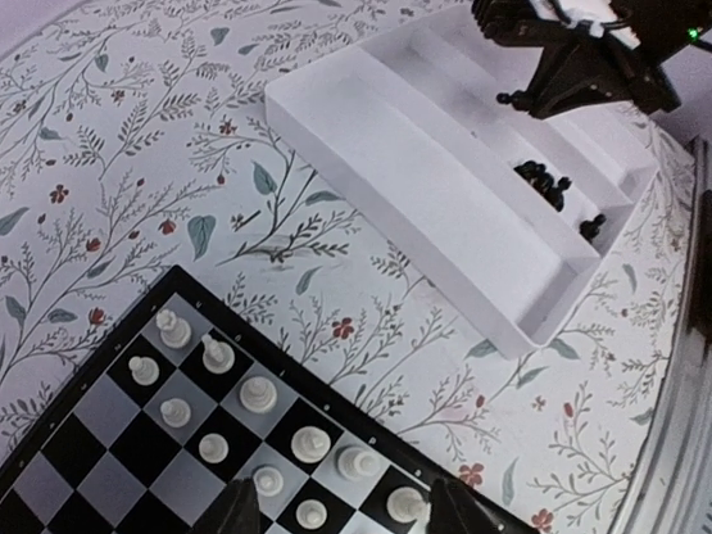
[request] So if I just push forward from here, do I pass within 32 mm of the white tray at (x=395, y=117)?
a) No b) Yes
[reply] a
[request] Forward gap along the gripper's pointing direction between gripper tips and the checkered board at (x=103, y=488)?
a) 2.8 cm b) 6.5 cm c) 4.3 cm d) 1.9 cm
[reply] b
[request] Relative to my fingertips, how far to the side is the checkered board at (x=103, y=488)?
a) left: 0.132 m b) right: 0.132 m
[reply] a
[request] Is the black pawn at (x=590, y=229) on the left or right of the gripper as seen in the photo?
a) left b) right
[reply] b
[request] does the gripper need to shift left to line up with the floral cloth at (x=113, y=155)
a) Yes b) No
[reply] a
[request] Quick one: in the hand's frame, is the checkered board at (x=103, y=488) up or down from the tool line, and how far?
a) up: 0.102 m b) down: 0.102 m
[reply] b
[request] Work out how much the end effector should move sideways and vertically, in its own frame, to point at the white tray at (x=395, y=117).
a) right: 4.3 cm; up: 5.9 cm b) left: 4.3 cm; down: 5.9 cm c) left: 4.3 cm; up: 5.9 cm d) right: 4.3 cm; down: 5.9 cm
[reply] a
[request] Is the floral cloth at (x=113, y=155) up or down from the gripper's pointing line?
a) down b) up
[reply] b
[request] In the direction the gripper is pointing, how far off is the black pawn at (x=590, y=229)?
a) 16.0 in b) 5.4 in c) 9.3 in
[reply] c
